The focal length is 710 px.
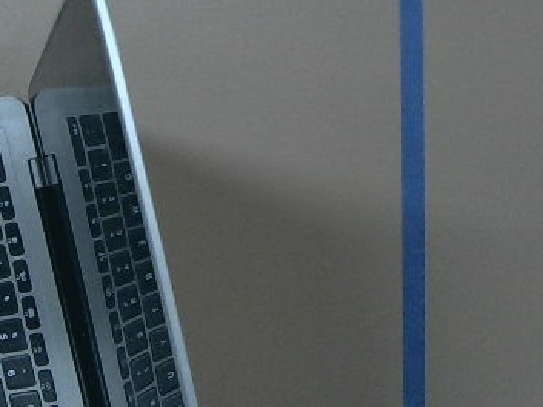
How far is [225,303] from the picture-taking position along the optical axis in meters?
0.355

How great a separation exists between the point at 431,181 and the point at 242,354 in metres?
0.124

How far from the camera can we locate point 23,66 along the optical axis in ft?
1.159

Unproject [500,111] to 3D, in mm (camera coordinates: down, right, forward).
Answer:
(-42, 104, 328)

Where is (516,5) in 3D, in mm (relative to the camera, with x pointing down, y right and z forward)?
(-89, 109, 322)

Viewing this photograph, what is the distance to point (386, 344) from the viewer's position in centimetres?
34.7

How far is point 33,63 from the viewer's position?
35.3 cm

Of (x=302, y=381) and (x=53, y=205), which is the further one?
(x=302, y=381)

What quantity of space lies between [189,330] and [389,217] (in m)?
0.113

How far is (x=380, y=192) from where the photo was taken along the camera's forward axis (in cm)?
34.0

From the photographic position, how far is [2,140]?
33.4cm

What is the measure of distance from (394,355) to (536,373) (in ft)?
0.208

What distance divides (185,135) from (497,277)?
16.0 centimetres

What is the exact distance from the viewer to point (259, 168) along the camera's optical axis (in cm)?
34.6

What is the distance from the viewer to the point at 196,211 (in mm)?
352

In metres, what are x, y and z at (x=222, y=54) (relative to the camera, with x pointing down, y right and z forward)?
(-0.072, -0.024, 0.342)

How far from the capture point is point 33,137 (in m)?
0.332

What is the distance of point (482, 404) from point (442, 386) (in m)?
0.019
